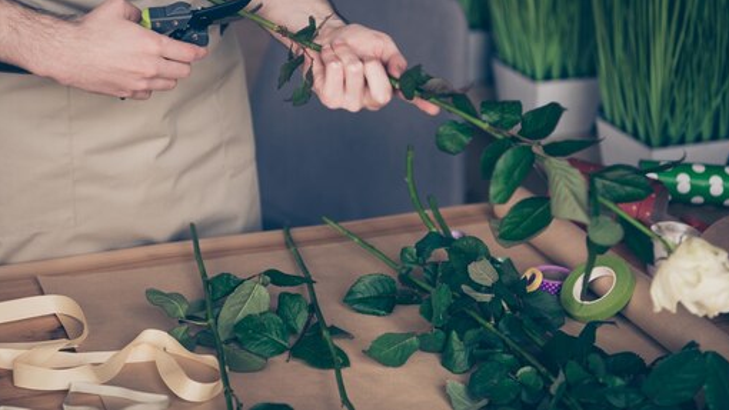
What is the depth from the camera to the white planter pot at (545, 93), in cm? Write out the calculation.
Opposite edges: (495, 91), (597, 110)
Real span across the view ≈ 22.6 cm
Span in pixels = √((597 - 495)² + (110 - 91)²) = 104 px
Focal length ≈ 1040 px
Depth = focal length × real span / span in pixels = 1040 × 22.6 / 104 = 226.0 cm
